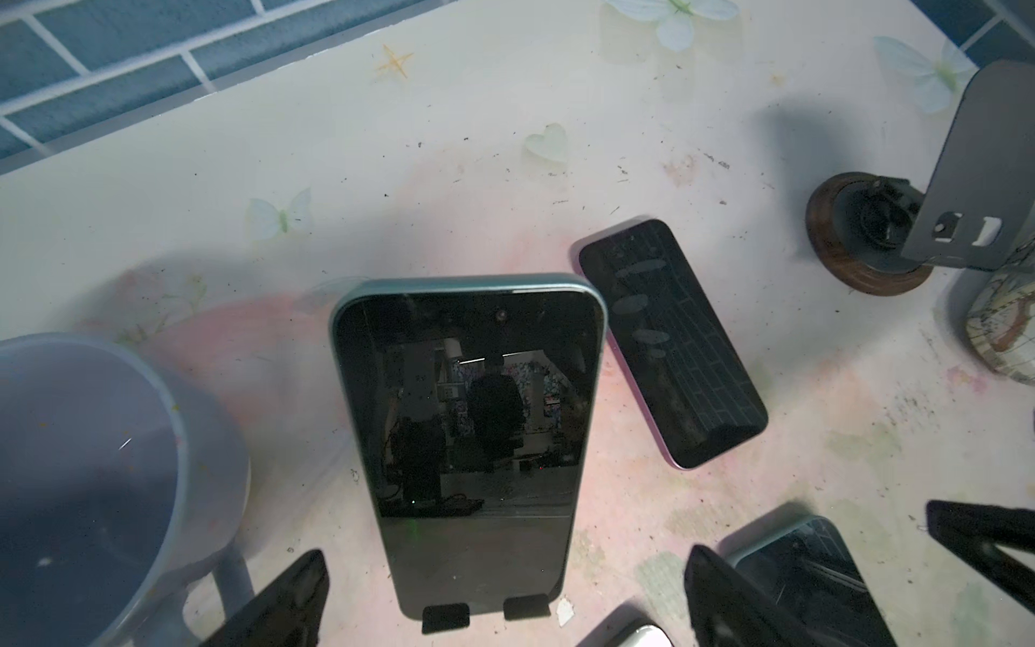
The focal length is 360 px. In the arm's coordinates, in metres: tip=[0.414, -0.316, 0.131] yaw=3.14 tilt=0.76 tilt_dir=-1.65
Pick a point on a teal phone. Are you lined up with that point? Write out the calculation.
Teal phone: pixel (470, 438)
Going straight down, the gripper lands at: (492, 539)
Offset right in the image ≈ -0.009 m
Offset up in the image ≈ 0.031 m
Image right, in the arm's axes = (cos(yaw), sin(yaw)) = (cos(3.14), sin(3.14)) = (-1.000, 0.002)
Image up, in the arm's axes = (-sin(yaw), cos(yaw)) = (-0.002, -1.000)
Move = offset right × image right + offset up × image up = -0.009 × (-1.000, 0.002) + 0.031 × (-0.002, -1.000) = (0.009, -0.031) m
New position = tip + move = (0.414, -0.316) + (0.009, -0.031) = (0.423, -0.347) m
Distance to move = √(0.009² + (-0.031)²) = 0.032 m
Lined up (within 0.02 m)? 0.032 ≥ 0.02, so no
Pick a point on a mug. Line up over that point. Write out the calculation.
Mug: pixel (84, 475)
Going straight down, the gripper lands at: (492, 539)
Offset right in the image ≈ -0.206 m
Offset up in the image ≈ 0.023 m
Image right, in the arm's axes = (cos(yaw), sin(yaw)) = (cos(3.14), sin(3.14)) = (-1.000, 0.002)
Image up, in the arm's axes = (-sin(yaw), cos(yaw)) = (-0.002, -1.000)
Move = offset right × image right + offset up × image up = -0.206 × (-1.000, 0.002) + 0.023 × (-0.002, -1.000) = (0.206, -0.023) m
New position = tip + move = (0.414, -0.316) + (0.206, -0.023) = (0.620, -0.339) m
Distance to move = √(0.206² + (-0.023)²) = 0.207 m
Already lined up (within 0.02 m)? 0.207 ≥ 0.02, so no
